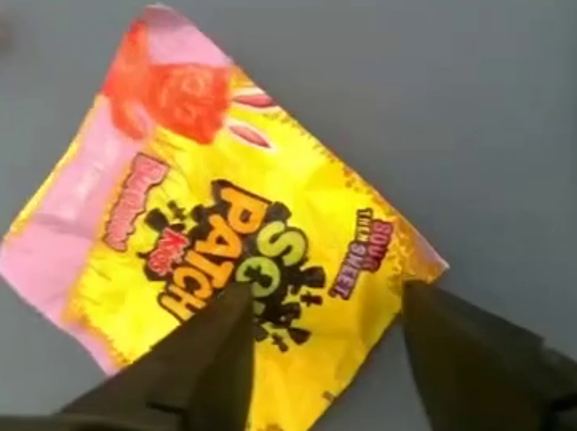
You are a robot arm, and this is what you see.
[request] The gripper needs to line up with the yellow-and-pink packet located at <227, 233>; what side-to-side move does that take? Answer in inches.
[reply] 0.8 to the left
